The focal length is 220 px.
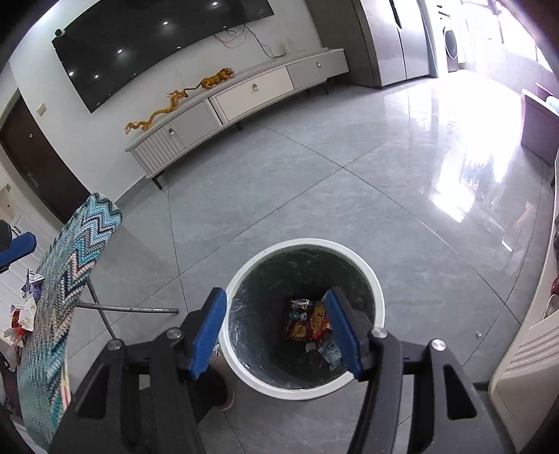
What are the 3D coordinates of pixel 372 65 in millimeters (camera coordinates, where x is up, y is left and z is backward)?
(1300, -730, -1127)

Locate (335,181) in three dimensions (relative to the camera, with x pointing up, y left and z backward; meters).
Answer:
(0.209, -0.227, -0.796)

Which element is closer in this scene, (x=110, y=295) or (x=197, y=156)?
(x=110, y=295)

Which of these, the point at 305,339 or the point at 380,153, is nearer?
the point at 305,339

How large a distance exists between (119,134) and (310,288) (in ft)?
5.524

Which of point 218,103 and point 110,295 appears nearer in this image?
point 110,295

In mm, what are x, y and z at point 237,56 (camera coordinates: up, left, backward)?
(1369, 304, -1200)

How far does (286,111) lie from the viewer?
56.71 inches

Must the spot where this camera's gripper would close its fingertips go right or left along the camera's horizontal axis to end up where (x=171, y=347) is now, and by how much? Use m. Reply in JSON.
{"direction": "left", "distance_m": 0.041}

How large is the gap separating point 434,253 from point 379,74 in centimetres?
147.8

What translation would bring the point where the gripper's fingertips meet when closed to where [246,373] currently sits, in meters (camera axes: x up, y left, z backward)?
(-0.153, 0.043, -0.119)

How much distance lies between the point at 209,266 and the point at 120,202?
1397 millimetres

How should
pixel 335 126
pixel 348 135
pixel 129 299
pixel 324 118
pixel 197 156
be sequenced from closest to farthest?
pixel 129 299, pixel 348 135, pixel 335 126, pixel 324 118, pixel 197 156

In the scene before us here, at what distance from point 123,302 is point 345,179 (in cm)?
113.6

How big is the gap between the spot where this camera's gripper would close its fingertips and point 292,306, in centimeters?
34.4

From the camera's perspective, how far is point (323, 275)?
0.380 m

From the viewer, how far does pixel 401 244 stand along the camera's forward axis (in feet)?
1.807

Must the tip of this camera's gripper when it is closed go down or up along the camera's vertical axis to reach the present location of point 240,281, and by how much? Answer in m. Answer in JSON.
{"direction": "down", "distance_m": 0.040}

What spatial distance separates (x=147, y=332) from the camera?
25.67 inches

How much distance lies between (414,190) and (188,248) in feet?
3.012

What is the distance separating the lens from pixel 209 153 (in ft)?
4.560

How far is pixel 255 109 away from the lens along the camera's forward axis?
1334 millimetres

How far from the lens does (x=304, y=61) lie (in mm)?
1194

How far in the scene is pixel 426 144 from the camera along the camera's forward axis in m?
0.759

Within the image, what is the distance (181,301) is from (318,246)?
0.586 metres

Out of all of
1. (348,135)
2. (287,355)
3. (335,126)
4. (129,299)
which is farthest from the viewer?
(335,126)

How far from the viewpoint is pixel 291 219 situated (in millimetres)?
755
